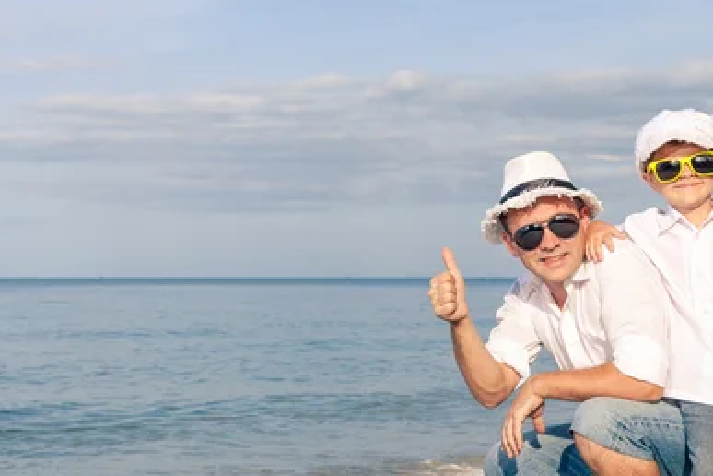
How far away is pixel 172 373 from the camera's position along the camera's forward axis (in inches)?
753

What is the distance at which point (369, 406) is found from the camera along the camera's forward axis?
46.4 feet

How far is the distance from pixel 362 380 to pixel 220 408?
3449 millimetres

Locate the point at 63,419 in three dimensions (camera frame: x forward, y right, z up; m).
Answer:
(13.57, -3.12, -1.94)

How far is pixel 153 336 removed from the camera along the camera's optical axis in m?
29.8

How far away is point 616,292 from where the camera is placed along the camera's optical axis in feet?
14.4

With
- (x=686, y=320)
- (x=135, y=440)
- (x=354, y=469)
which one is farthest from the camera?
(x=135, y=440)

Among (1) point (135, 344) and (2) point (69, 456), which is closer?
(2) point (69, 456)

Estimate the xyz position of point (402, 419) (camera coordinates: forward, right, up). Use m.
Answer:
(12.90, 0.47, -1.87)

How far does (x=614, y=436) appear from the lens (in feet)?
14.6

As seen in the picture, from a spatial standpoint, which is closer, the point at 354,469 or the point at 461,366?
the point at 461,366

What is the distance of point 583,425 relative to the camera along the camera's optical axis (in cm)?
448

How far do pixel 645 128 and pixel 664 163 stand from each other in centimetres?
18

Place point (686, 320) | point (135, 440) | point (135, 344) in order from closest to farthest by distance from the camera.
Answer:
point (686, 320) < point (135, 440) < point (135, 344)

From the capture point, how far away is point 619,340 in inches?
173

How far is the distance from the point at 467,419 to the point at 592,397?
328 inches

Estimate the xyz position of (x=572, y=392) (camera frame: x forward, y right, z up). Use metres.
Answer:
(4.52, 0.78, -0.56)

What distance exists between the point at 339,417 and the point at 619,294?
29.4 feet

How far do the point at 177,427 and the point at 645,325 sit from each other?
8941 mm

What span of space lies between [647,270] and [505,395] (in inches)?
28.4

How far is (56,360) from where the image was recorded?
2196 cm

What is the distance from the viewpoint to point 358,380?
17300 mm

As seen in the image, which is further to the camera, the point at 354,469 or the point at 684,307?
the point at 354,469
